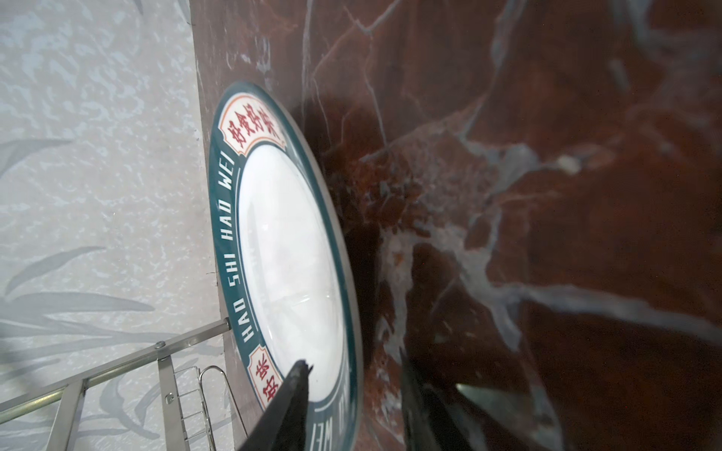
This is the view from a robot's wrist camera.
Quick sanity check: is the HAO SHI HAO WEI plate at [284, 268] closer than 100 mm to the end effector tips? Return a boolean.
True
